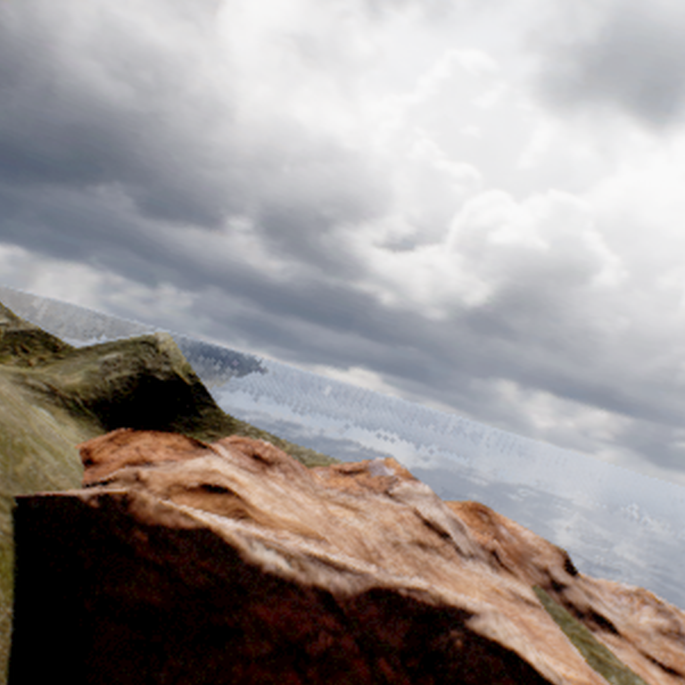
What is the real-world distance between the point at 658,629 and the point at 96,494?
2801cm

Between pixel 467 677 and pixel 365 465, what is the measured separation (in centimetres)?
1606

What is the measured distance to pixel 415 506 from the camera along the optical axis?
24.7 meters

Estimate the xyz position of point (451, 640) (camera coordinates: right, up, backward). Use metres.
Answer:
(1.97, -5.42, -13.43)

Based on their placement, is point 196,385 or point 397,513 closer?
point 397,513

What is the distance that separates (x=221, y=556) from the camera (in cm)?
1436

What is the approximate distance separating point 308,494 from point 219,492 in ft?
18.2

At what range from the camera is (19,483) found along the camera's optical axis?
15617mm

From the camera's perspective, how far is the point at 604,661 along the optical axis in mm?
27392

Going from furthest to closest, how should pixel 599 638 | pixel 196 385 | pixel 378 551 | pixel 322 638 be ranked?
pixel 196 385 → pixel 599 638 → pixel 378 551 → pixel 322 638

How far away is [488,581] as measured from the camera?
24.2 meters

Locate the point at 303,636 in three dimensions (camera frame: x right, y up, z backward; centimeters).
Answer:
(-74, -552, -1383)

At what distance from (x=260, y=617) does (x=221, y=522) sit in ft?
7.14

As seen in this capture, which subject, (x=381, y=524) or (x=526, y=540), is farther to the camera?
(x=526, y=540)

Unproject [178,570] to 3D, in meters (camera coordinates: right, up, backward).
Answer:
(-3.15, -4.37, -14.04)

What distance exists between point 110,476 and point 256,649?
18.4ft

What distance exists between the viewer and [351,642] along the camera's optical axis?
1379cm

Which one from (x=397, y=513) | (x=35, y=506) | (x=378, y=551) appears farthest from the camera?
(x=397, y=513)

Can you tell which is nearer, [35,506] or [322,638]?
[322,638]

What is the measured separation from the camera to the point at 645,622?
33.0 meters

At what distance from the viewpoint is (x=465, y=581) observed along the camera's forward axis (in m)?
22.8

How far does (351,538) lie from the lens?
20459mm

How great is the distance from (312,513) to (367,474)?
24.8ft
